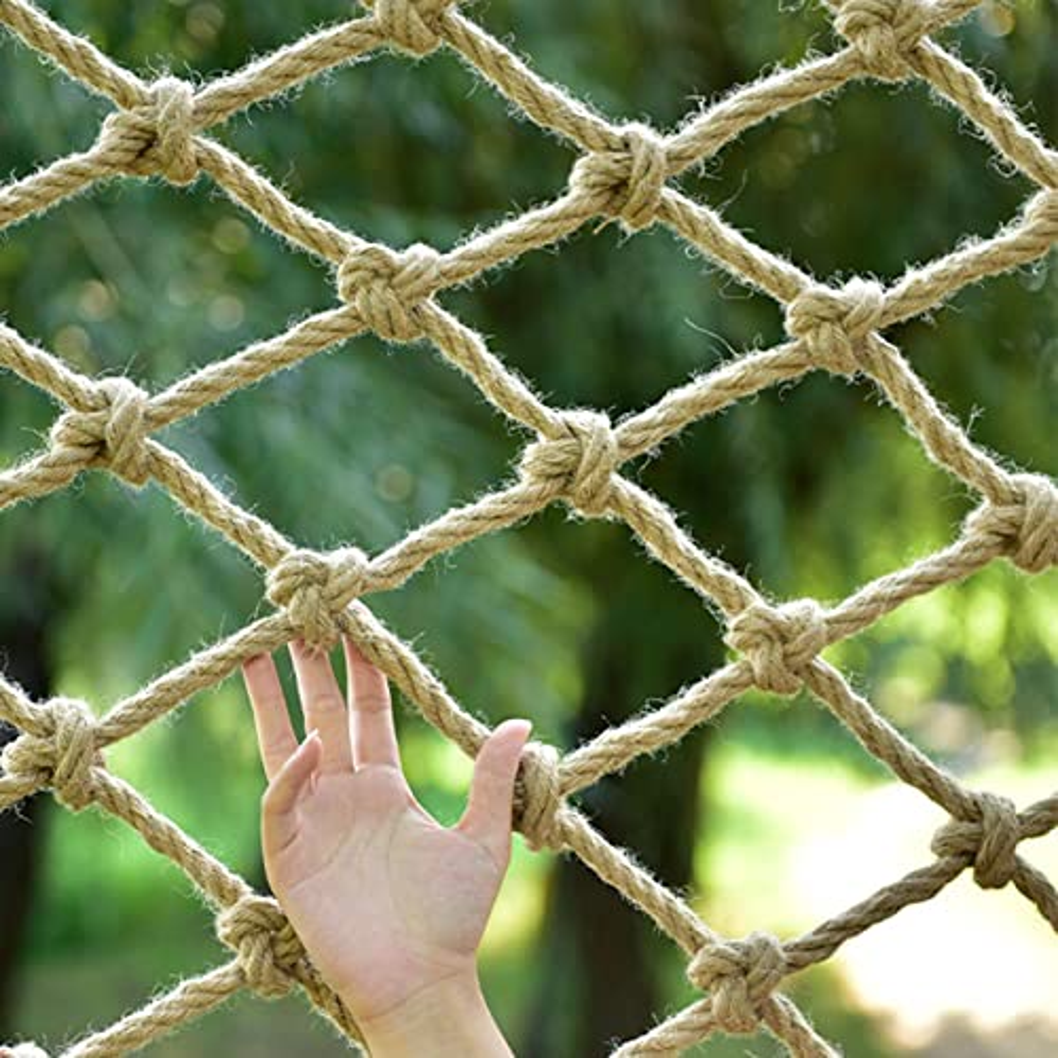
Operator: How far away from the viewer does the rope knot at <108, 430> sit? Roughly is fine.
Robot: Around 1.2 m.
Operator: What's the depth to the surface at <96, 443>? Roughly is fine.
Robot: 1.2 m from the camera.
Operator: Give me the depth of the surface at <128, 123>. Roughly is fine.
Robot: Looks like 1.3 m.
Operator: Guess how far the surface at <295, 815> is from the lens. Roughly is fine.
Robot: 1.2 m.
Operator: From the camera, how far is the surface at <754, 652>? Roughly is fine.
Robot: 1.2 m.
